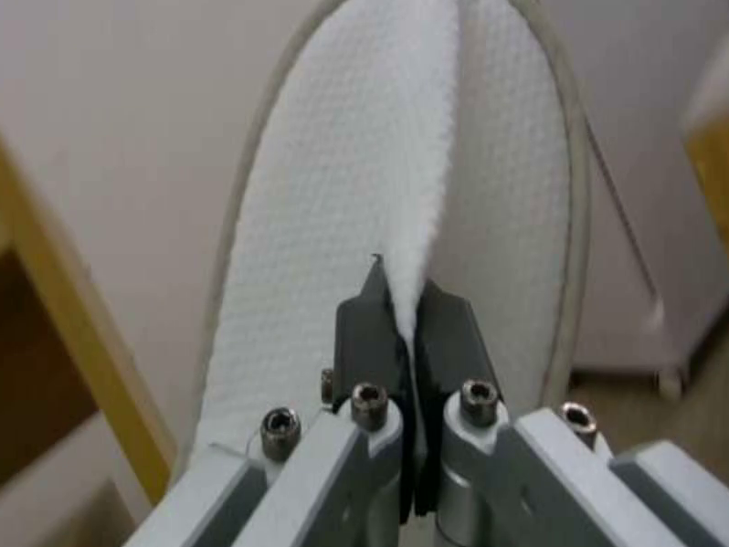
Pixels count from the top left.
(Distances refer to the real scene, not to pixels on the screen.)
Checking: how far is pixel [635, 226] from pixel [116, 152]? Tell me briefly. Best guess: 108.5 cm.
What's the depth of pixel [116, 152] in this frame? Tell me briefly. Roughly 100.6 cm.
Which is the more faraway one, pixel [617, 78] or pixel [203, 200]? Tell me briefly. Farther: pixel [203, 200]
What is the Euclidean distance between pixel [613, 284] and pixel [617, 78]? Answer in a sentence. It comes to 28.3 cm.
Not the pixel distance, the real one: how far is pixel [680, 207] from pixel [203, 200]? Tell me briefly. About 102.2 cm apart.
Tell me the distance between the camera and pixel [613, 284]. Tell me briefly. Maybe 85.0 cm.
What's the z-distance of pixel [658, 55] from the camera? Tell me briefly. Estimated at 86.2 cm.
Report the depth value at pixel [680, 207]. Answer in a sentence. The camera is 85.5 cm from pixel [680, 207].
